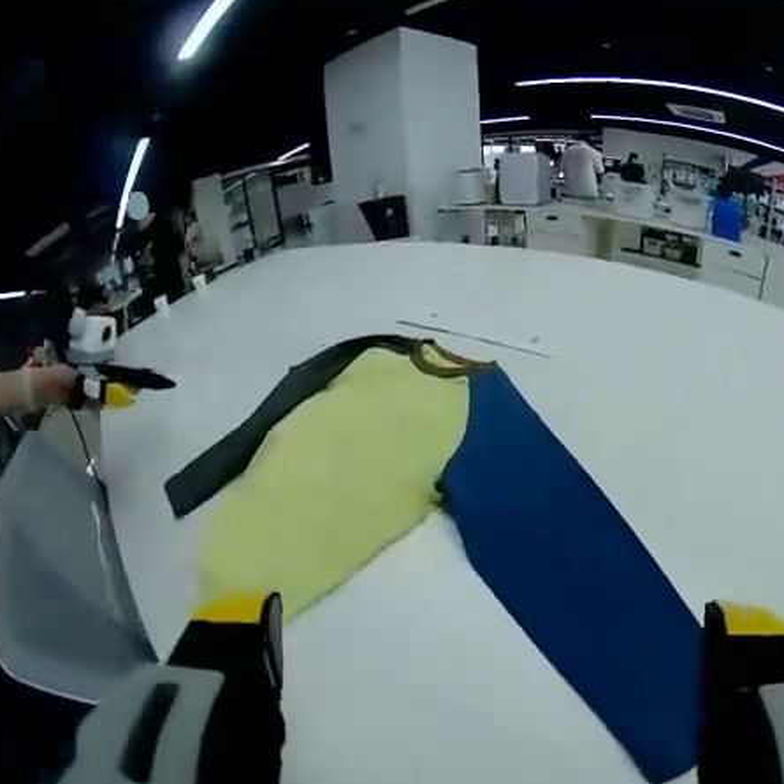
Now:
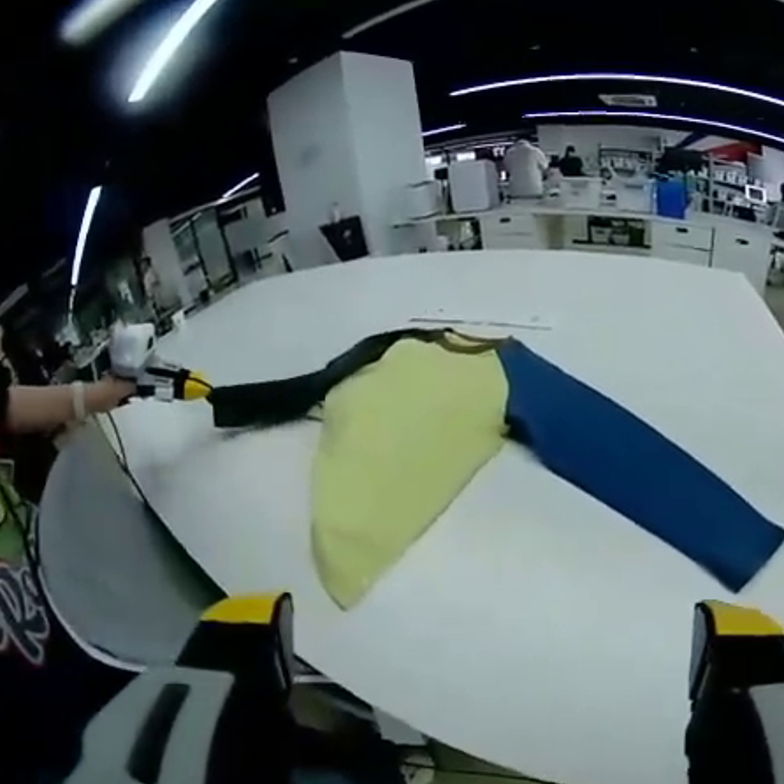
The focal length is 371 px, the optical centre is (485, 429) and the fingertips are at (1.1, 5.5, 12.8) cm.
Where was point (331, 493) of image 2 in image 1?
[229, 539]
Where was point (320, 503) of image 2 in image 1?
[214, 550]
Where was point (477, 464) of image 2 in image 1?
[386, 537]
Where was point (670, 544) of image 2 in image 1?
[584, 699]
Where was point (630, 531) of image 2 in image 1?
[536, 670]
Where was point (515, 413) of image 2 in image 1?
[452, 477]
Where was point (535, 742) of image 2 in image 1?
out of view
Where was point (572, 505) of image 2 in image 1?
[477, 615]
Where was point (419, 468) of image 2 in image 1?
[324, 527]
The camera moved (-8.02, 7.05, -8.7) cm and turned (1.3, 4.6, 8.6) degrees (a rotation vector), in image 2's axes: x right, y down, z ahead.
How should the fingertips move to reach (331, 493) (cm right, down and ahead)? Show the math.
Same point in image 1: (229, 539)
Lens distortion: too large to triangulate
Depth ≈ 33.2 cm
Right of the camera ≈ -14.9 cm
Down from the camera ≈ 6.1 cm
From the fingertips = (right, down, depth) - fingertips = (-14.9, 6.1, 33.2) - (1.1, 5.5, 12.8) = (-16.0, 0.6, 20.4) cm
Between the fingers? no
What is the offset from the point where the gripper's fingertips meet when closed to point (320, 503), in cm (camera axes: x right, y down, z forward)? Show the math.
Same point in image 1: (214, 550)
Lens distortion: too large to triangulate
Depth ≈ 32.1 cm
Right of the camera ≈ -15.6 cm
Down from the camera ≈ 7.0 cm
From the fingertips = (right, down, depth) - fingertips = (-15.6, 7.0, 32.1) - (1.1, 5.5, 12.8) = (-16.7, 1.5, 19.3) cm
Between the fingers? no
